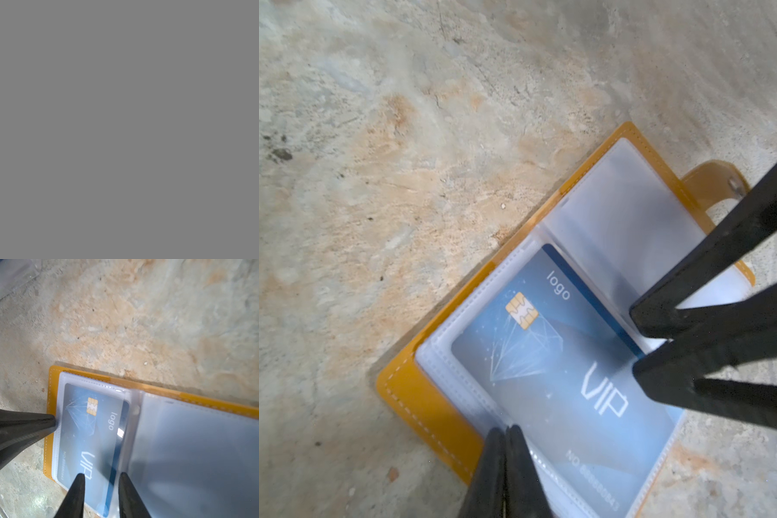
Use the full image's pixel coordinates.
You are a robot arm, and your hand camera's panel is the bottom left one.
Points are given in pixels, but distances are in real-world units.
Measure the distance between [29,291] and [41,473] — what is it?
0.173m

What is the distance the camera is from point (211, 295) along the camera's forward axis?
0.083 meters

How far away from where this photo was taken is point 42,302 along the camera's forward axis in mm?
120

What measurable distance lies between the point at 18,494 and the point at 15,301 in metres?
0.221

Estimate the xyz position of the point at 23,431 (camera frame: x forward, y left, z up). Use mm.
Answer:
(87, 73, -28)

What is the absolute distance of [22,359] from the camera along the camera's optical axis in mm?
135

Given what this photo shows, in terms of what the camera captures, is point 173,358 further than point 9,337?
No

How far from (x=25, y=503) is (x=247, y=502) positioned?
22.2 cm

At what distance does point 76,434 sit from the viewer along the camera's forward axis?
0.346 ft

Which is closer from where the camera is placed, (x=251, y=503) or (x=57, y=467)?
(x=251, y=503)

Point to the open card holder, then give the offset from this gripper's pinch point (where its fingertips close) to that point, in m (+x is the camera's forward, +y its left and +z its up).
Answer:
(235, 407), offset (-0.008, -0.069, 0.048)

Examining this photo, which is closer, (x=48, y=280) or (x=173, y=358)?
(x=173, y=358)

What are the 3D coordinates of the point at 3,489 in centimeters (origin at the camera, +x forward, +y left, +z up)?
(17.5, 18.8, -14.1)

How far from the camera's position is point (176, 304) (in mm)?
88

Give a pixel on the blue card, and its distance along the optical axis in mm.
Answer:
(96, 429), 99 mm

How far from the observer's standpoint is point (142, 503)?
2.63 inches

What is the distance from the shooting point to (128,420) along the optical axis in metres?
0.091

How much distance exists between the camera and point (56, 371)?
0.383ft

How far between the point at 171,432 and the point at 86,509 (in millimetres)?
106
